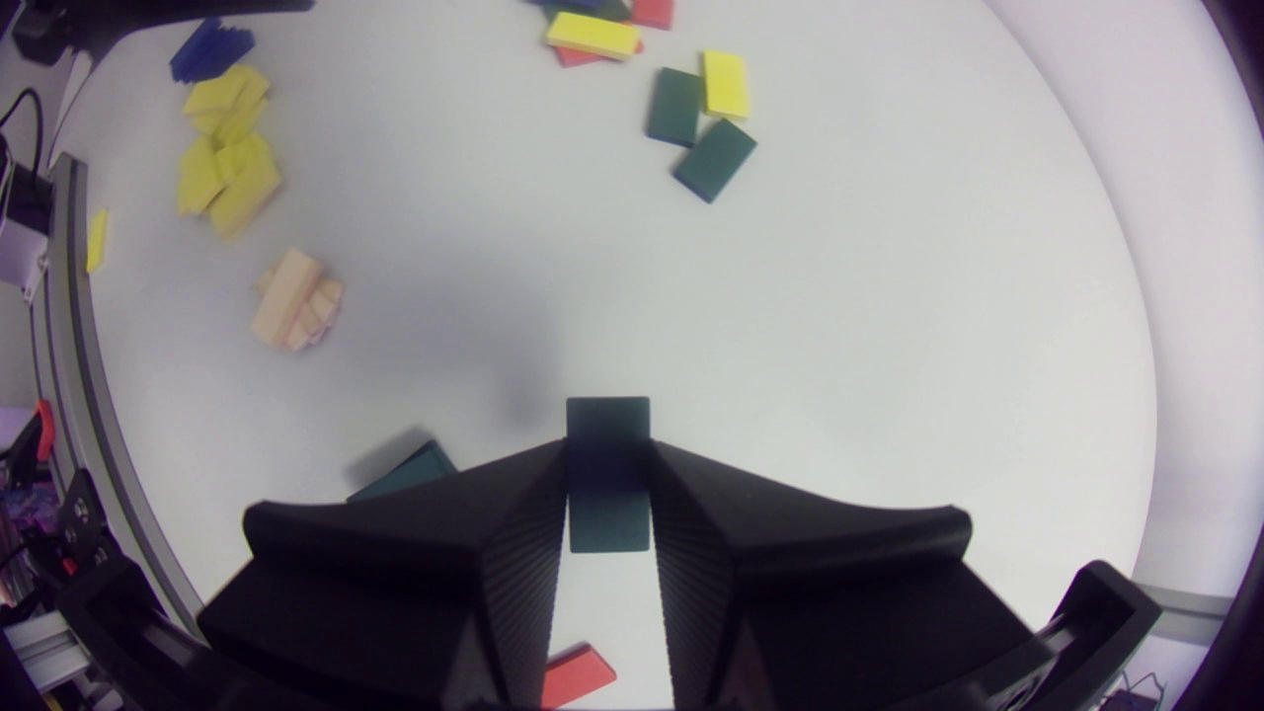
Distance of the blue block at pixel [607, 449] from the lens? 12.8 centimetres
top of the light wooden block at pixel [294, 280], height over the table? 1.9 centimetres
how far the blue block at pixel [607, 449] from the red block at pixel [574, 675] 11.6 centimetres
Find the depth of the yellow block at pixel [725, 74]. 19.4 centimetres
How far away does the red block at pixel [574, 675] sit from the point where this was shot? 15.2 centimetres
